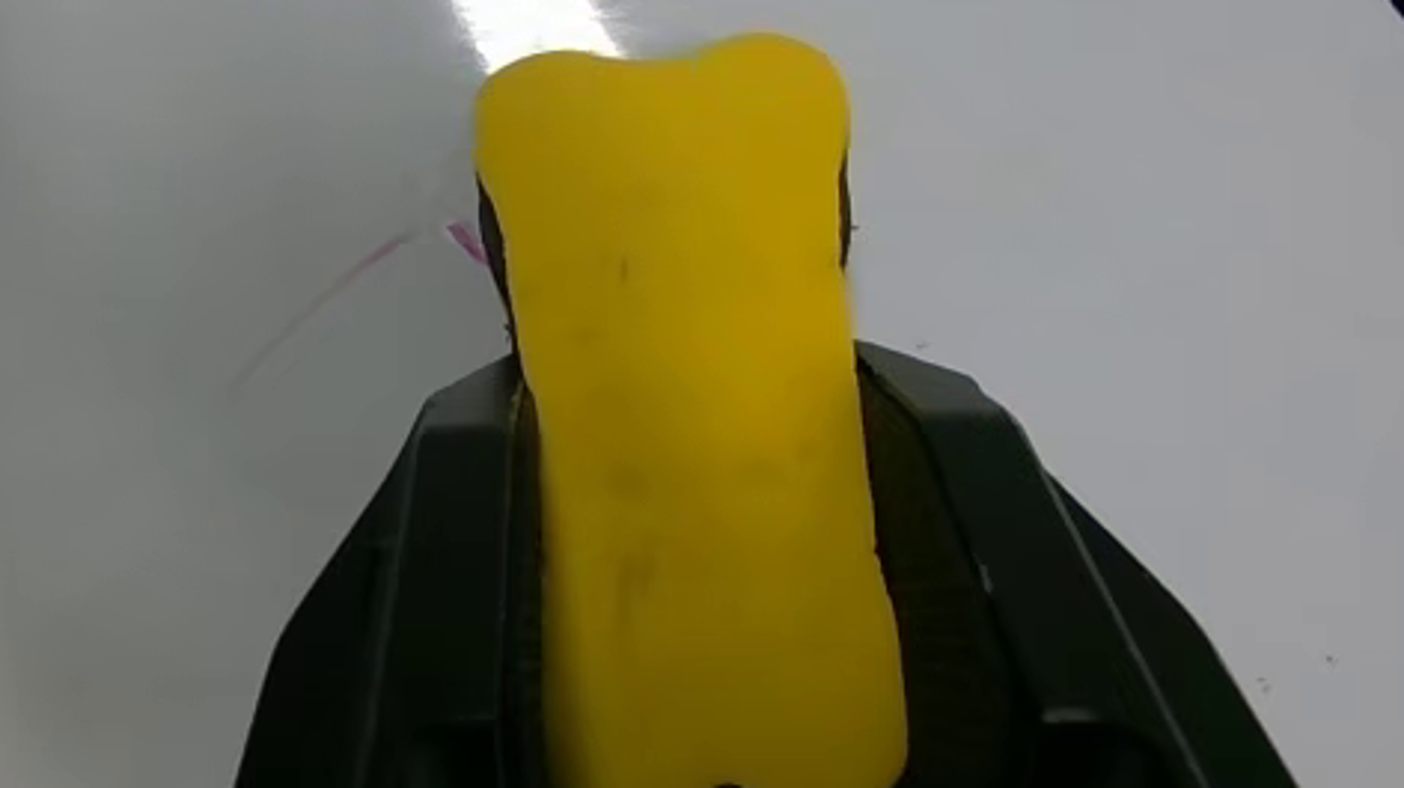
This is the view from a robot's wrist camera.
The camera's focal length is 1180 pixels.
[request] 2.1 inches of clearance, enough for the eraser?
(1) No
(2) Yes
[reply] 2
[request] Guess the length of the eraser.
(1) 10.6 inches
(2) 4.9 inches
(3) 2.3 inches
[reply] 3
